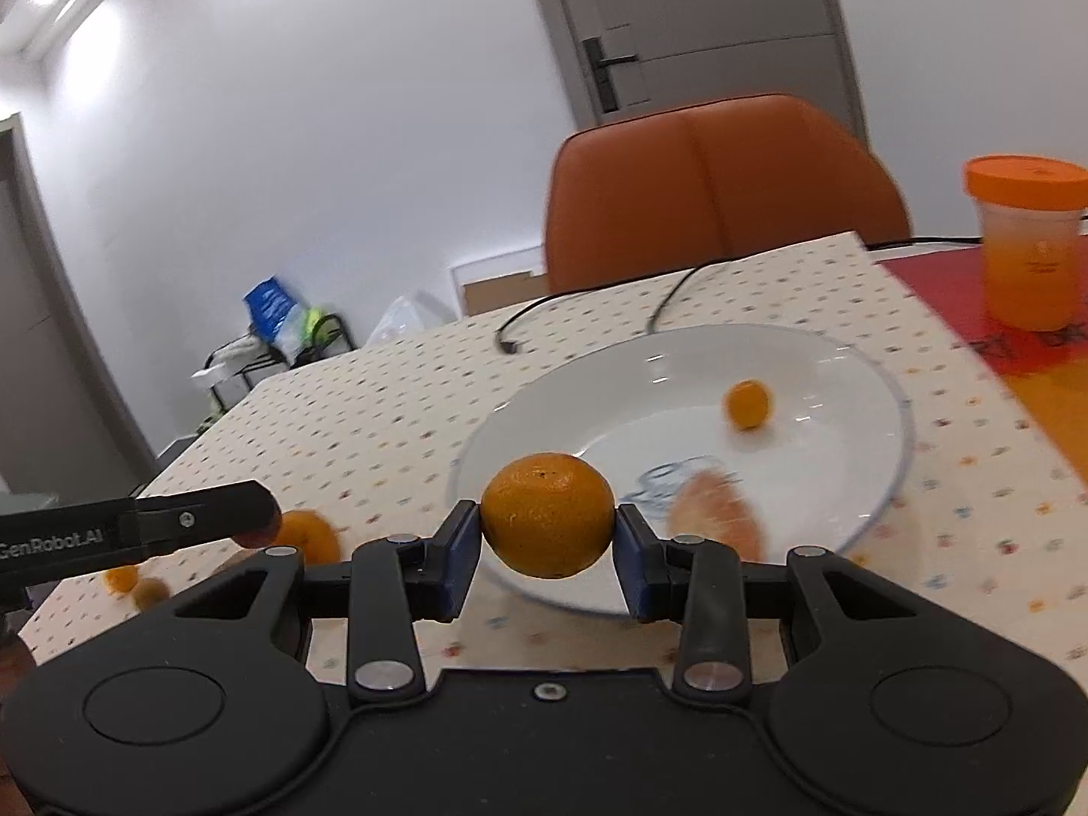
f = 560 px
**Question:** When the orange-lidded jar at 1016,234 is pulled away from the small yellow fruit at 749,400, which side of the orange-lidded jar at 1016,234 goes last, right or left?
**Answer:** left

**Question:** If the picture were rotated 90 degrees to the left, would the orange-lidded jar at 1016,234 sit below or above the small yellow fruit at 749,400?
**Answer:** above

